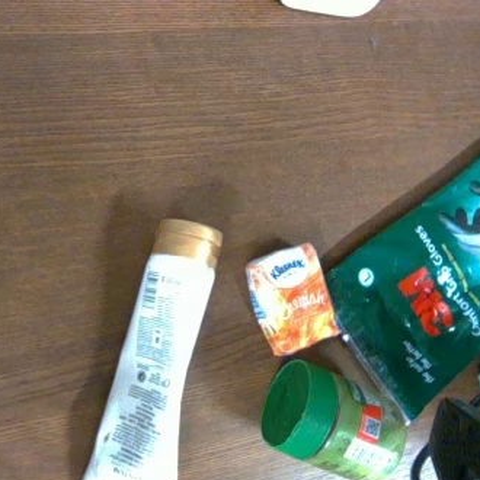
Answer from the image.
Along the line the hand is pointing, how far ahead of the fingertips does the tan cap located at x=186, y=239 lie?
0.226 meters
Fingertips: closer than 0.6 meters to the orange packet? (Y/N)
Y
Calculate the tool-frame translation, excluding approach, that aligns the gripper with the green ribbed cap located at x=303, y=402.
right by 0.069 meters, down by 0.151 meters
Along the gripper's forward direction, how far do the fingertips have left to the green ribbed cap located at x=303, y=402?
0.172 meters
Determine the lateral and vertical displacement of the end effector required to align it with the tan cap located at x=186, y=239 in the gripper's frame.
left by 0.010 meters, down by 0.055 meters
